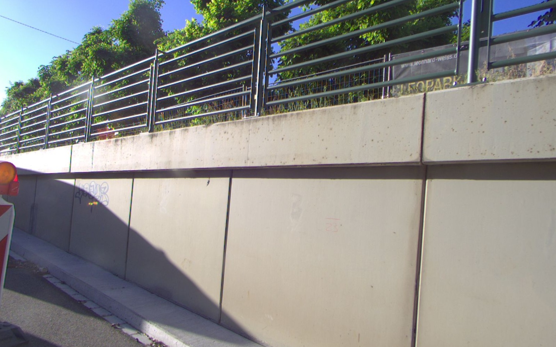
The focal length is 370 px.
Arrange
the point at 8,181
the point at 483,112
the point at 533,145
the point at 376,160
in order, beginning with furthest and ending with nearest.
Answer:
the point at 8,181, the point at 376,160, the point at 483,112, the point at 533,145

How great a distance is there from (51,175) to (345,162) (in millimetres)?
6384

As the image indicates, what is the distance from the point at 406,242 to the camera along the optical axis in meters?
2.81

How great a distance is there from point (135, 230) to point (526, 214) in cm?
446

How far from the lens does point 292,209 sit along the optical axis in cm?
346

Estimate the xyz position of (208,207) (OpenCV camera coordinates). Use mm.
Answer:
(-798, 382, 4158)

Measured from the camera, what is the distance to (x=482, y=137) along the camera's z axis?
99.1 inches

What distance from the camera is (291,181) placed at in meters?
3.51

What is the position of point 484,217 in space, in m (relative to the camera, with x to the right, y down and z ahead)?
(1.37, 0.29, 2.54)

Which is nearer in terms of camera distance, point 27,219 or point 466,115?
point 466,115

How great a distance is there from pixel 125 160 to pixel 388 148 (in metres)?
3.85

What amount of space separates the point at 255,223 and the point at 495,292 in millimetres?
2070

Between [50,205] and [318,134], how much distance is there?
247 inches

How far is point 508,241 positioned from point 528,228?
0.13 m

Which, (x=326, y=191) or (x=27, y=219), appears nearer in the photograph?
(x=326, y=191)

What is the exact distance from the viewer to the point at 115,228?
17.7 feet

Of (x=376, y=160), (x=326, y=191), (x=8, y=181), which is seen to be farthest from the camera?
(x=8, y=181)

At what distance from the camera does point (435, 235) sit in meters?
2.70

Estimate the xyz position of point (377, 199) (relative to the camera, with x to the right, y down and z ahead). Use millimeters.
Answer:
(790, 205, 2988)

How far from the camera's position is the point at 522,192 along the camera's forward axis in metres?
2.44

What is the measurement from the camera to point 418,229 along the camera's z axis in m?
2.78

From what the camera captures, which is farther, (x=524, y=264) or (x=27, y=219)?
(x=27, y=219)

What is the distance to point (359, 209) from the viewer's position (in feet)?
10.1
